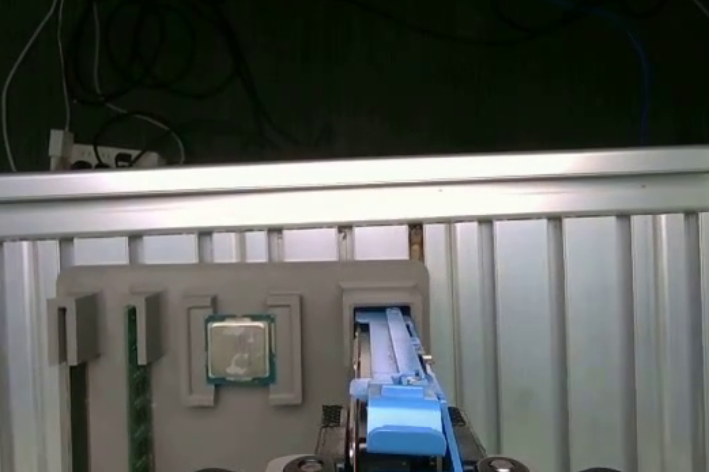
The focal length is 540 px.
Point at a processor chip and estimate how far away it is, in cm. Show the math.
Pixel: (237, 340)
Edge pixels: (240, 316), (240, 382)
Span in the image = 382 - 316 = 66 px
Real span ≈ 3.6 cm
Depth = focal length × real span / span in the image = 540 × 3.6 / 66 = 29.5 cm
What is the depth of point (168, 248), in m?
0.306
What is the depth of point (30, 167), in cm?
115.0
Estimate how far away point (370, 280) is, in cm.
29.7
